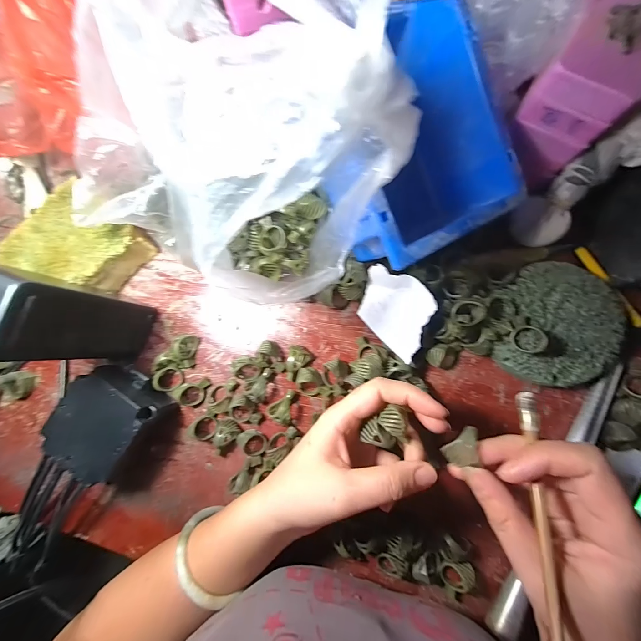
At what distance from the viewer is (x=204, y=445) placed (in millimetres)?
287

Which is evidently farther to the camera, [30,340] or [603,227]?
[603,227]

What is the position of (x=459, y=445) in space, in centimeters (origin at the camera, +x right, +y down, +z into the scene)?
(9.0, 8.1, 19.2)

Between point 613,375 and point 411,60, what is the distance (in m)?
0.307

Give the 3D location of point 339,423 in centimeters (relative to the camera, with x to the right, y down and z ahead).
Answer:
(1.3, 7.1, 20.6)

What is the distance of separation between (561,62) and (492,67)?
0.178ft

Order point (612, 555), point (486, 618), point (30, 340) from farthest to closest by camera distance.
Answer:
point (486, 618)
point (30, 340)
point (612, 555)

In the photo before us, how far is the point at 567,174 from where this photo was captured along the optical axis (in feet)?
0.762

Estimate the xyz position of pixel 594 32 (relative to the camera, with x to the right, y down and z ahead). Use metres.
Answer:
(0.164, -0.173, 0.177)

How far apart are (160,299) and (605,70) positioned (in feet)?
1.255

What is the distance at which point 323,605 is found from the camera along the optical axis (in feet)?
0.635

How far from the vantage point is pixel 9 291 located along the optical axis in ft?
0.579

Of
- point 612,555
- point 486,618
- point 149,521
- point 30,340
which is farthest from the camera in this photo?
point 149,521

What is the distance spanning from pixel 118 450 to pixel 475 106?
380mm

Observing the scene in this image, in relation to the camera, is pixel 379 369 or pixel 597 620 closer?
pixel 597 620

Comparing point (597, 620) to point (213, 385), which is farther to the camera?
point (213, 385)

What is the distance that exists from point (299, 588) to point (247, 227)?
0.908ft

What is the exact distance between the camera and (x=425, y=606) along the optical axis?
0.210m

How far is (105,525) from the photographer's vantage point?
29.3cm

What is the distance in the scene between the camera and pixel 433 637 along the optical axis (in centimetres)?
18.9

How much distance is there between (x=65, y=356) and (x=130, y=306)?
2.54 inches

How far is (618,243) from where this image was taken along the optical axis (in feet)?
0.815

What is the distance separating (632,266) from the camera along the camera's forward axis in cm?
23.5
